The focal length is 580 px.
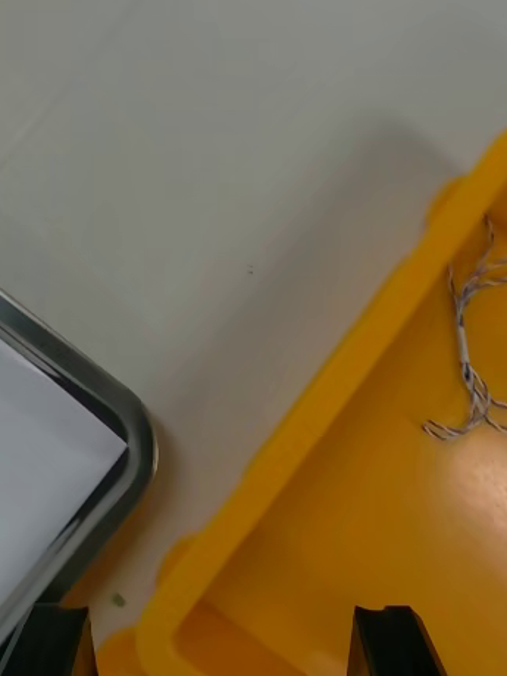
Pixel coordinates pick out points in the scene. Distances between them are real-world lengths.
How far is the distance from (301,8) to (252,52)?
1.55 inches

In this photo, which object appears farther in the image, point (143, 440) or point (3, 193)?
point (3, 193)

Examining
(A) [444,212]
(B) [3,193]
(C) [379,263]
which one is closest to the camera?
(A) [444,212]

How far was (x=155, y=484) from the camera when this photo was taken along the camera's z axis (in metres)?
0.310

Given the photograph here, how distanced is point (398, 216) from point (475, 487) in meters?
0.157

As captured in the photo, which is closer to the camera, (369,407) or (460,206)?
(460,206)

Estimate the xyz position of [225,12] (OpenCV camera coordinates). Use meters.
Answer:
(-0.016, -0.182, 0.323)

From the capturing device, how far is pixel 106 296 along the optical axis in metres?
0.310

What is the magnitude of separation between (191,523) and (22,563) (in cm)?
9.0

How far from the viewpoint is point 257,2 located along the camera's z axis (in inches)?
12.82

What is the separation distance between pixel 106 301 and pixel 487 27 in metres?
0.271

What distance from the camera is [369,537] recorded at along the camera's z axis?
32.0cm

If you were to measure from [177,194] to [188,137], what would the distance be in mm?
33

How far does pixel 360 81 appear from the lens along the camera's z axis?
1.090ft

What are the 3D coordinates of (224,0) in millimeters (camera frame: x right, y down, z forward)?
(-17, -189, 323)

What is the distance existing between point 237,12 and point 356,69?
0.074 m

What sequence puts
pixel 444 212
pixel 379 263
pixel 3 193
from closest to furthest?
pixel 444 212 → pixel 3 193 → pixel 379 263

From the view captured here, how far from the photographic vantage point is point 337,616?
31.7 cm

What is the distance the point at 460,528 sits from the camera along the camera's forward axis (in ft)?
1.070

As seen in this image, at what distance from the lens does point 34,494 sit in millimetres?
296

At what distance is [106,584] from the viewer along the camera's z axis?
11.99 inches

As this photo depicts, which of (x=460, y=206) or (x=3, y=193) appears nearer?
(x=460, y=206)

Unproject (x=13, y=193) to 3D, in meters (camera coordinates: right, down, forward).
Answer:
(-0.128, -0.078, 0.304)
